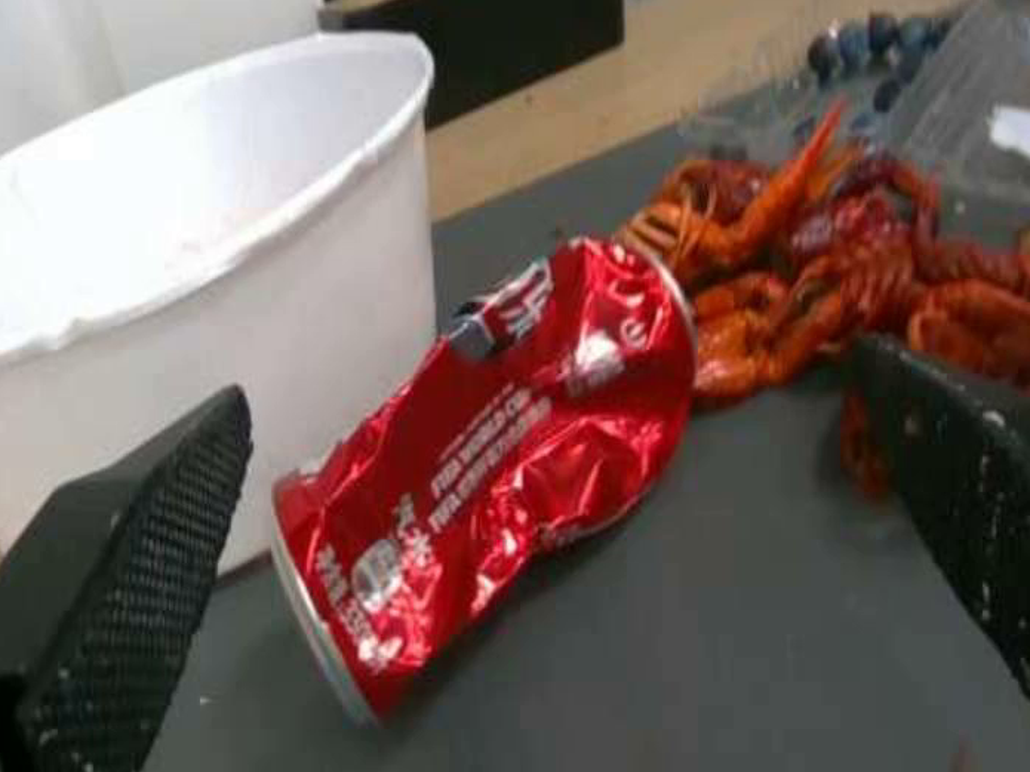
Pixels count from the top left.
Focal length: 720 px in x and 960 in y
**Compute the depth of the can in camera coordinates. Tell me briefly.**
That's 19.2 centimetres.

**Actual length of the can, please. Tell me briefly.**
Around 12.8 centimetres long.

